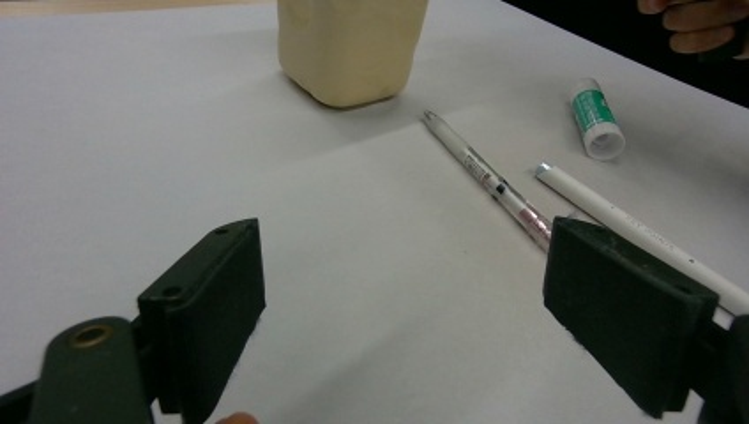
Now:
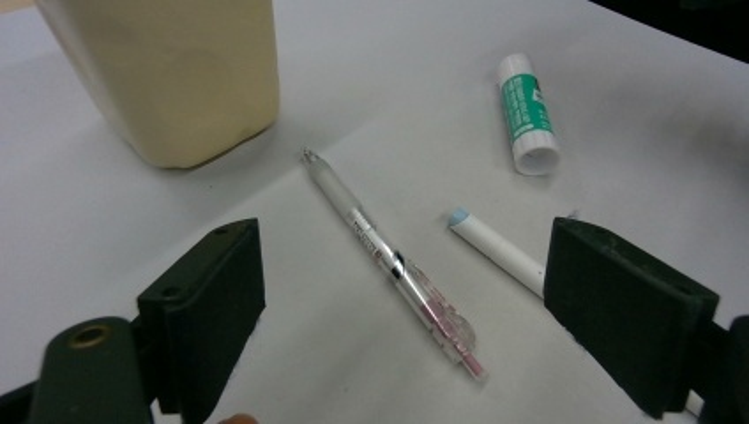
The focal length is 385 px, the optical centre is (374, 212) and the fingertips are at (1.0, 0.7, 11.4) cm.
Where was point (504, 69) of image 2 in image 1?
[576, 88]
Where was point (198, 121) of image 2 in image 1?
[365, 68]
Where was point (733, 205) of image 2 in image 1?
out of view
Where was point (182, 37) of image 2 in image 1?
[381, 1]
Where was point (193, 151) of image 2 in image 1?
[351, 93]
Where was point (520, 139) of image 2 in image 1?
[591, 128]
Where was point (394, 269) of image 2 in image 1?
[499, 186]
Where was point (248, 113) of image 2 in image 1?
[392, 75]
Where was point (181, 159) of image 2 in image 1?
[340, 98]
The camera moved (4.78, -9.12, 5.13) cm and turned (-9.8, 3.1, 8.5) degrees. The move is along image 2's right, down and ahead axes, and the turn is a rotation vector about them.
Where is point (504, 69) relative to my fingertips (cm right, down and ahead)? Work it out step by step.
Same point in image 1: (576, 88)
Lens distortion: small
Corrected for the turn = (576, 88) rotated by (9.8, -3.1, -8.5) degrees = (539, -15)
Disparity in y = -15 - 69 = -84 px
Pixels from centre = -15 - 212 = -227 px
Depth = (focal length * move down - pixels from centre * move ahead) / disparity = (385 * (-9.12) - (-227) * 5.13) / (-84) = (-3511.2 - (-1164.51)) / (-84) = -2346.69 / (-84) = 27.9 cm
Right of the camera = (x - centre x) * depth / focal length = (504 - 374) * 27.9 / 385 = 9.4 cm
Down from the camera = (y - centre y) * depth / focal length = (69 - 212) * 27.9 / 385 = -10.4 cm
From the fingertips = (right, down, depth) - fingertips = (9.4, -10.4, 27.9) - (1.0, 0.7, 11.4) = (8.4, -11.1, 16.5) cm
Between the fingers? no
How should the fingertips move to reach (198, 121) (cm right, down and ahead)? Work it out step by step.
Same point in image 1: (365, 68)
Lens distortion: small
Corrected for the turn = (365, 68) rotated by (9.8, -3.1, -8.5) degrees = (314, -9)
Disparity in y = -9 - 121 = -130 px
Pixels from centre = -9 - 212 = -221 px
Depth = (focal length * move down - pixels from centre * move ahead) / disparity = (385 * (-9.12) - (-221) * 5.13) / (-130) = (-3511.2 - (-1133.73)) / (-130) = -2377.47 / (-130) = 18.3 cm
Right of the camera = (x - centre x) * depth / focal length = (198 - 374) * 18.3 / 385 = -8.4 cm
Down from the camera = (y - centre y) * depth / focal length = (121 - 212) * 18.3 / 385 = -4.3 cm
From the fingertips = (right, down, depth) - fingertips = (-8.4, -4.3, 18.3) - (1.0, 0.7, 11.4) = (-9.4, -5.0, 6.9) cm
Between the fingers? no
